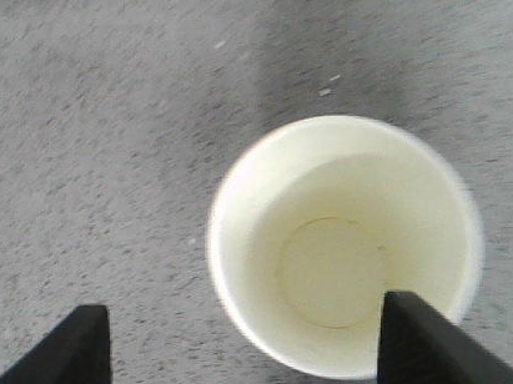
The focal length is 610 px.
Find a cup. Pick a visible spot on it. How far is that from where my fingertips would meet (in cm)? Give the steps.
Where the fingertips would meet: at (243, 335), depth: about 12.0 cm
Cup: at (340, 210), depth: about 31.1 cm
Forward = object depth - fingertip depth = 31.1 - 12.0 = 19.1 cm
Right of the fingertips: about 4.9 cm
Down from the fingertips: about -1.6 cm
Distance = sqrt(forward^2 + right^2 + down^2) = sqrt(19.1^2 + 4.9^2 + (-1.6)^2) = 19.8 cm
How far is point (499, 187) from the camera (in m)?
0.331
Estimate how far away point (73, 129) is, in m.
0.370
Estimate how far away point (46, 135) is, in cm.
37.1
